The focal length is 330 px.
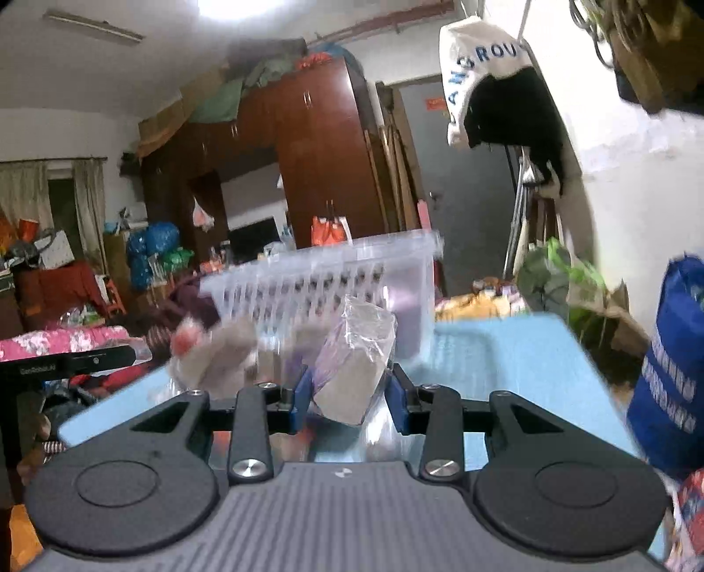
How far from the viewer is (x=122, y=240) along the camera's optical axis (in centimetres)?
304.2

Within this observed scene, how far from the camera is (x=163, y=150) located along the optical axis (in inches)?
117.95

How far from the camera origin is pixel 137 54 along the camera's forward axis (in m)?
2.115

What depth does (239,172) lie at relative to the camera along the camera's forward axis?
3182mm

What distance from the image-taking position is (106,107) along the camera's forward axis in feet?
9.024

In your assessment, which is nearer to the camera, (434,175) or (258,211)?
(434,175)

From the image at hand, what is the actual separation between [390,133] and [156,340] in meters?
2.514

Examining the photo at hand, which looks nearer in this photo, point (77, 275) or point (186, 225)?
point (77, 275)

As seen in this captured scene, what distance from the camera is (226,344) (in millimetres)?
258

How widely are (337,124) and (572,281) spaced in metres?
2.256

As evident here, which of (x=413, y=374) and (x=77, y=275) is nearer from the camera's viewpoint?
(x=413, y=374)

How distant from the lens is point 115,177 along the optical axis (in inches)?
125.99

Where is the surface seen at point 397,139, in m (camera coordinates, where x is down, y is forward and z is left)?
(-1.384, 2.681, -0.432)

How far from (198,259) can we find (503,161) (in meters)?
3.048

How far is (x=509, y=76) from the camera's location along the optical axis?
1.011m

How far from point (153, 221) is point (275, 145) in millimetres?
1853

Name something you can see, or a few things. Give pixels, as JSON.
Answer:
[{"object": "wrapped purple pack", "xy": [352, 365]}]

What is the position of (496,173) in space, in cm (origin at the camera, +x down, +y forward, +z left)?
(-100.0, 238.7, -121.7)
